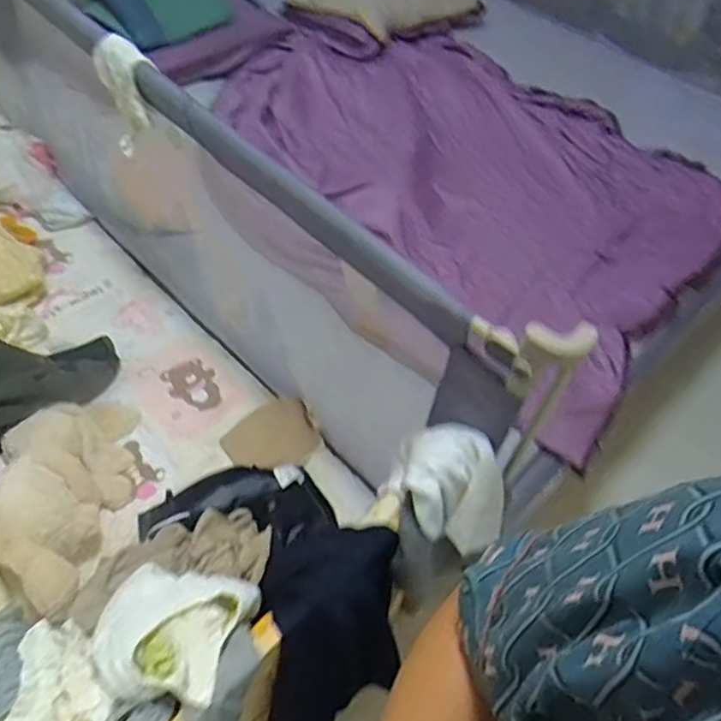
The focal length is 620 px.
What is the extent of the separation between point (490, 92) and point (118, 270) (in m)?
1.24

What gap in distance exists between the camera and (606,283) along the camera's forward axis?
144.8 centimetres

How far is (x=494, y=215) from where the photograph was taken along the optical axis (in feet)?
5.34

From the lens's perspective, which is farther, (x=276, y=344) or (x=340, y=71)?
(x=340, y=71)

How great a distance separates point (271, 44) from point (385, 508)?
1.60m

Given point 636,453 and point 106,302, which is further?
point 636,453

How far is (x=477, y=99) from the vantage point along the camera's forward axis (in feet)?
6.12

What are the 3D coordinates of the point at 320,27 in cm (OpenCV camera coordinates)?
(-12.6, -106.1, 193.4)

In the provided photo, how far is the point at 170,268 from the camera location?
4.524ft

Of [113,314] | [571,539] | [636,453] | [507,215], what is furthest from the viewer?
[636,453]

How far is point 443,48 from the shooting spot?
1992 mm

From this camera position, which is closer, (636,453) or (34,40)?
(34,40)

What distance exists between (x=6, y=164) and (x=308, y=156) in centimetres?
75.2

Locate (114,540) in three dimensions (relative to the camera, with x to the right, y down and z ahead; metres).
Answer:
(-0.385, 0.281, 0.977)

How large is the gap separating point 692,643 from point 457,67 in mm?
2022

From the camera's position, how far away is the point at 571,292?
143.2cm

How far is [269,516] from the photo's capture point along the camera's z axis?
1016 millimetres

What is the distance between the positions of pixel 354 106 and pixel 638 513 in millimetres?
1758

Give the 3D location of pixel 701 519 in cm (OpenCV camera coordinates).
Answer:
(13.3, 6.2, 24.4)

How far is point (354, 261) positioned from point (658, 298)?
97.2cm

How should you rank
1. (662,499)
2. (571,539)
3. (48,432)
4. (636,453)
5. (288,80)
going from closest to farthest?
(662,499)
(571,539)
(48,432)
(288,80)
(636,453)

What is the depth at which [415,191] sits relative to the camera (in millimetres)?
1602

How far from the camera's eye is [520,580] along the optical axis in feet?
1.17
